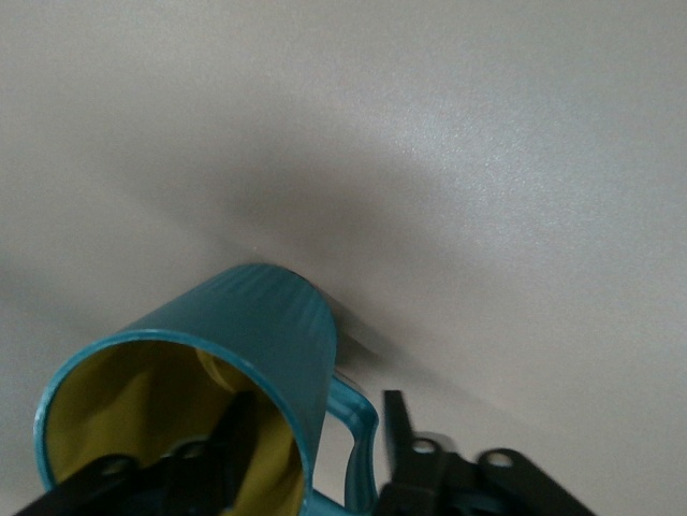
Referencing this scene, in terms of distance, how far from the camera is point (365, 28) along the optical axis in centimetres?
17.3

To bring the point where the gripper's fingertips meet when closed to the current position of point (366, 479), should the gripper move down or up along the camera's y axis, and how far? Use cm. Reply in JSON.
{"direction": "down", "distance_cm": 2.5}

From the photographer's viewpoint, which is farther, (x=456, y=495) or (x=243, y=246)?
(x=243, y=246)

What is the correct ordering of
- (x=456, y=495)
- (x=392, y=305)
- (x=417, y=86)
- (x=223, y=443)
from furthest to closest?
(x=392, y=305)
(x=417, y=86)
(x=223, y=443)
(x=456, y=495)

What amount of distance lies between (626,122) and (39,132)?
0.865 ft

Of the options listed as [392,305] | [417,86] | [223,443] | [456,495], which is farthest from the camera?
[392,305]

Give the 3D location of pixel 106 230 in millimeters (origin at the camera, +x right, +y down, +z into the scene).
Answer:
(-118, -14, 203)

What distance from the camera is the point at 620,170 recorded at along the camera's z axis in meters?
0.175

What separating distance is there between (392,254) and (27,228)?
182mm

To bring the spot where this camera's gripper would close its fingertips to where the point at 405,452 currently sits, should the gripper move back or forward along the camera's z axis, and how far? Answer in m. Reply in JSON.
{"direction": "back", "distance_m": 0.049}

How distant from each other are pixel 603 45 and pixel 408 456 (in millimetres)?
173

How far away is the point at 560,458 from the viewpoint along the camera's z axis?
0.671 ft

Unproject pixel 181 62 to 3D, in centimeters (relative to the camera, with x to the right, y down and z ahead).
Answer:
(-7.3, -8.7, 18.3)

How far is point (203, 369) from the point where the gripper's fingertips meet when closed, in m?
0.073

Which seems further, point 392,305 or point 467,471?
point 392,305

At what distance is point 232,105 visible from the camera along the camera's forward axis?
0.185 metres

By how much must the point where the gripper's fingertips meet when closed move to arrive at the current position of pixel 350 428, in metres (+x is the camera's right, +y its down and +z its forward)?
(0.013, 0.020, 0.031)

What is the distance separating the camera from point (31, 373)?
0.224 m

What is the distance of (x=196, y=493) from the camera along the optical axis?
91 mm

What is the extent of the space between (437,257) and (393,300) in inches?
1.13

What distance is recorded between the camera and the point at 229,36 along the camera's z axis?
0.587 ft

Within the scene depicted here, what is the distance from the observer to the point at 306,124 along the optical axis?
7.22 inches

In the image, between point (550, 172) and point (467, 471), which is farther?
point (550, 172)

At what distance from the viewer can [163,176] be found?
195 millimetres

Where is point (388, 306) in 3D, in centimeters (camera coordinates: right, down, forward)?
(2.0, 2.2, 19.7)

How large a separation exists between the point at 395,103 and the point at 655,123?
0.107 m

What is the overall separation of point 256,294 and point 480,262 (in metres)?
0.101
